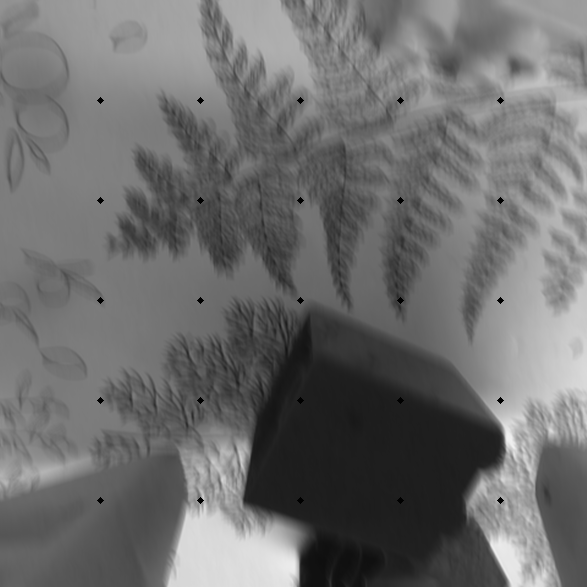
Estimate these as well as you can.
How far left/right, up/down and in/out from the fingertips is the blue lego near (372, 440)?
2 mm to the right, 14 mm up, 7 mm back
